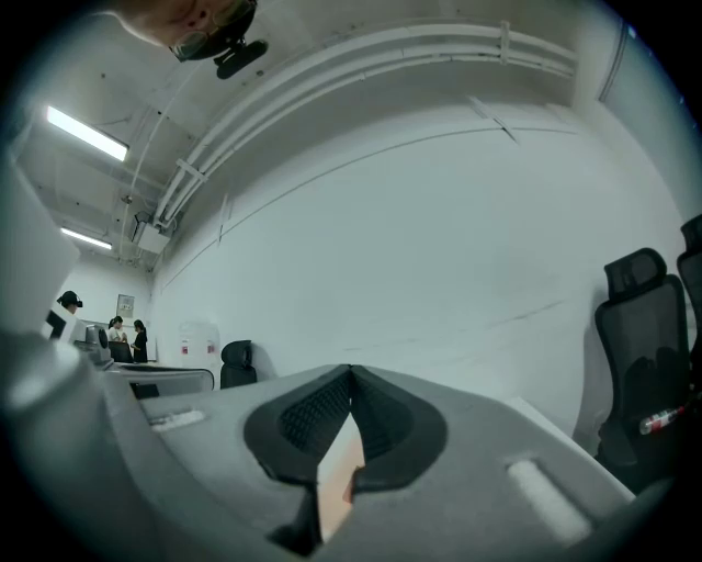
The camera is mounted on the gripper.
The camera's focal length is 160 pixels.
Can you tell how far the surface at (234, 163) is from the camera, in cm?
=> 185.7 centimetres
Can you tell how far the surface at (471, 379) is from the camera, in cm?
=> 50.0 centimetres
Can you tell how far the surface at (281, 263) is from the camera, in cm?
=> 97.1 centimetres
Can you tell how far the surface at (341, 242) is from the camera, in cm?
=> 84.7 centimetres
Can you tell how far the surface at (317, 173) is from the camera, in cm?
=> 105.9 centimetres
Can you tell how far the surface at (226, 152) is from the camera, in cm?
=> 110.7 centimetres
